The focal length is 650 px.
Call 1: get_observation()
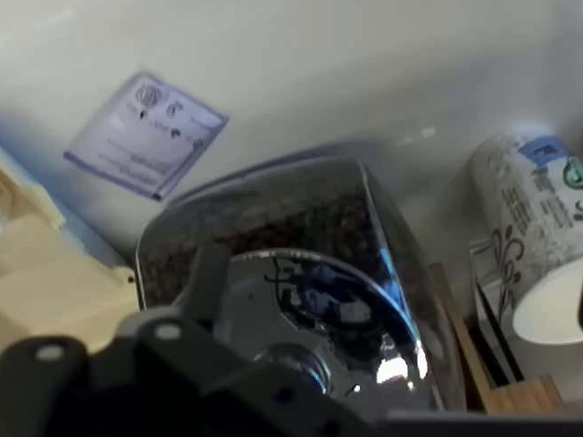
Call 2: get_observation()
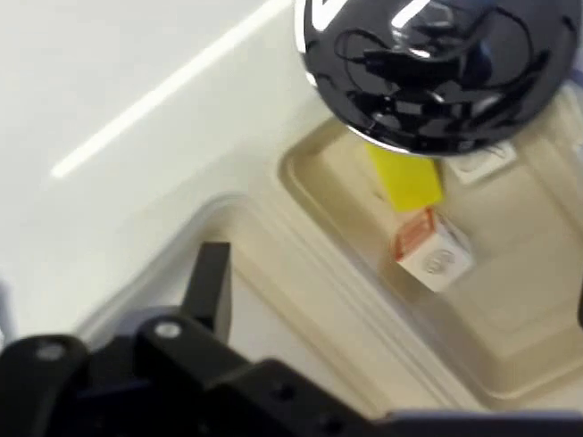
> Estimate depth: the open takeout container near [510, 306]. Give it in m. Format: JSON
{"result_m": 0.411}
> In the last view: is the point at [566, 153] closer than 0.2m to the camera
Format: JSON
{"result": false}
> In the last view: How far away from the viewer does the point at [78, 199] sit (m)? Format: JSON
{"result_m": 0.398}
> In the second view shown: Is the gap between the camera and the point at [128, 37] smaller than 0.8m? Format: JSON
{"result": true}
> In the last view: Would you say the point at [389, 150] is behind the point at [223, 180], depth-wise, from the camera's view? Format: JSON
{"result": false}
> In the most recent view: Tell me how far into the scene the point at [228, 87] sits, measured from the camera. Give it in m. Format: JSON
{"result_m": 0.355}
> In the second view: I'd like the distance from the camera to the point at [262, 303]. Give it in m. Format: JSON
{"result_m": 0.405}
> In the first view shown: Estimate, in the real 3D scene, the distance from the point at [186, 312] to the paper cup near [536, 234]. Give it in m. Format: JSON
{"result_m": 0.277}
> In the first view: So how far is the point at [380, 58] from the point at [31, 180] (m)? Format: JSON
{"result_m": 0.197}
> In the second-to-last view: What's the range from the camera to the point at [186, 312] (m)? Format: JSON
{"result_m": 0.124}
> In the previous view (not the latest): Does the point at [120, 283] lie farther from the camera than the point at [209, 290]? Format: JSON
{"result": true}
